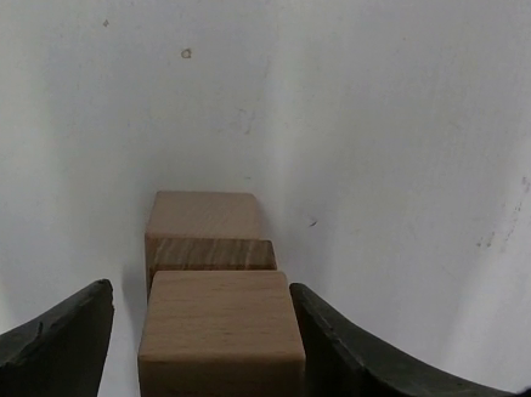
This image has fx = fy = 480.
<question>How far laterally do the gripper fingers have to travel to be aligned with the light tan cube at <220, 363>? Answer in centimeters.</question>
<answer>right: 0.7</answer>
